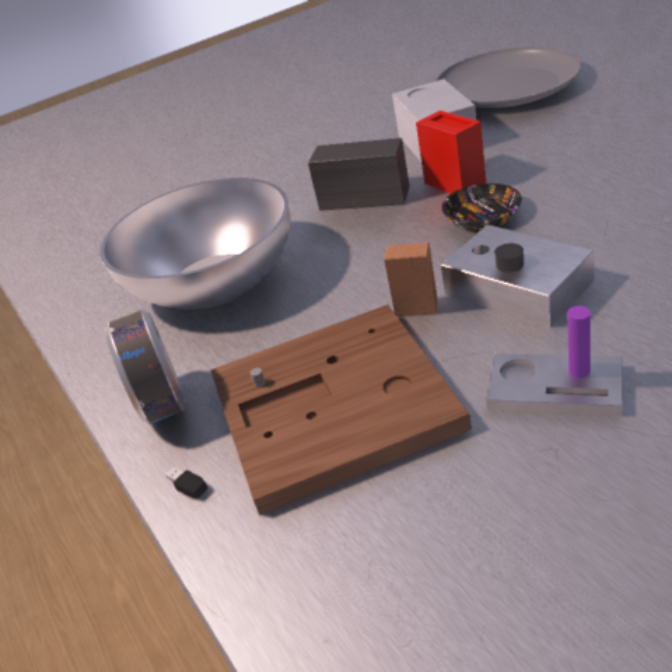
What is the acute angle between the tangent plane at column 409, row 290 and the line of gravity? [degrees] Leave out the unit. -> 0
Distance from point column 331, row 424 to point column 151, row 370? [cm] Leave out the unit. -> 13.6
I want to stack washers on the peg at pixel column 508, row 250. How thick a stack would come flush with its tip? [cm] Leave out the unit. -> 1.3
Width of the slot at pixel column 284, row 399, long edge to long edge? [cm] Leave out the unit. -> 2.9
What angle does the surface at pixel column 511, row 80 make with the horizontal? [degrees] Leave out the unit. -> 0
